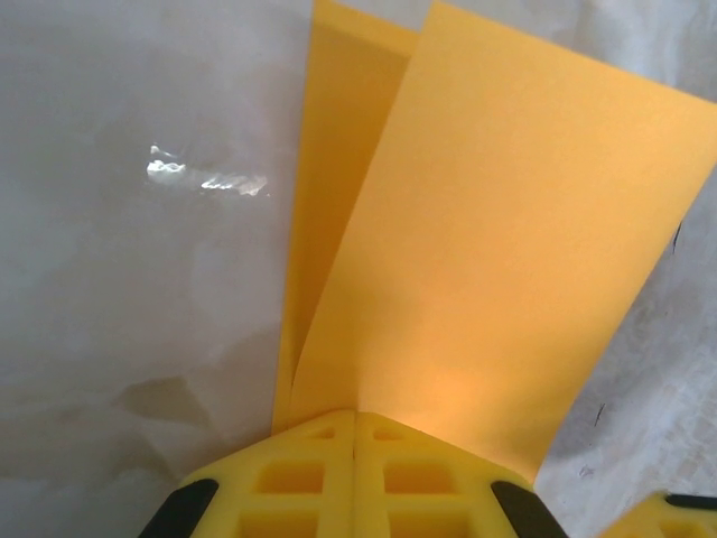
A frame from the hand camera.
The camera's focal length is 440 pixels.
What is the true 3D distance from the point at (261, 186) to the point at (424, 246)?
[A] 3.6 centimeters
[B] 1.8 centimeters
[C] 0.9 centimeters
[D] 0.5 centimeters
A
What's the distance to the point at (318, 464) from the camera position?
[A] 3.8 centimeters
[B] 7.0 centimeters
B
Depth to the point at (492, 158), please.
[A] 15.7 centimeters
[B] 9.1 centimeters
B
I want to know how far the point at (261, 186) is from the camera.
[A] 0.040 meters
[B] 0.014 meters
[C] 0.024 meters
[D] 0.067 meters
D
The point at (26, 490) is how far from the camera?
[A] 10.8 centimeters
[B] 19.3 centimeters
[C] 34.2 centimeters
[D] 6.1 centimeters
D
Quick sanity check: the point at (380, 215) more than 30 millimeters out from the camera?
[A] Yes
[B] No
A
